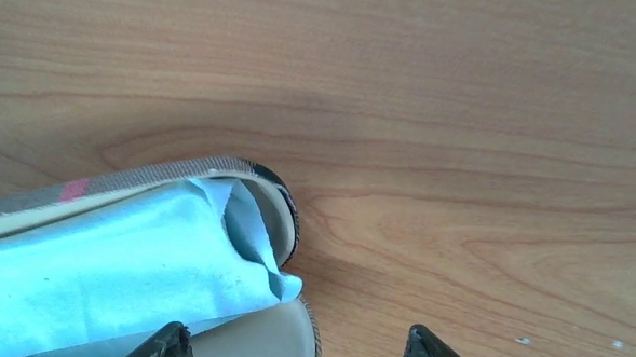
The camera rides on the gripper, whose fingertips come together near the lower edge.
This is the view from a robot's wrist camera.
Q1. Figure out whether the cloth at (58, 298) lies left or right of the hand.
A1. Left.

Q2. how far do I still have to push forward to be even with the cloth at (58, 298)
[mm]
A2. 64 millimetres.

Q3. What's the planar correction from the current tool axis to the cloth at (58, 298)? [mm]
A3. Left by 99 millimetres; down by 45 millimetres.

